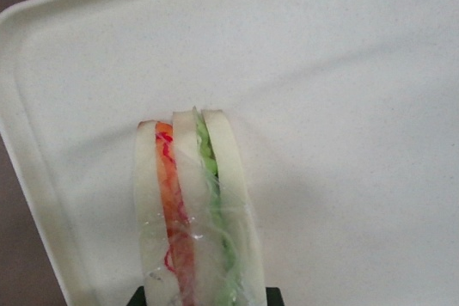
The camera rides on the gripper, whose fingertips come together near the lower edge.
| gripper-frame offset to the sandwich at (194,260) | Left: 0.3 cm, up: 3.5 cm, back: 3.6 cm. |
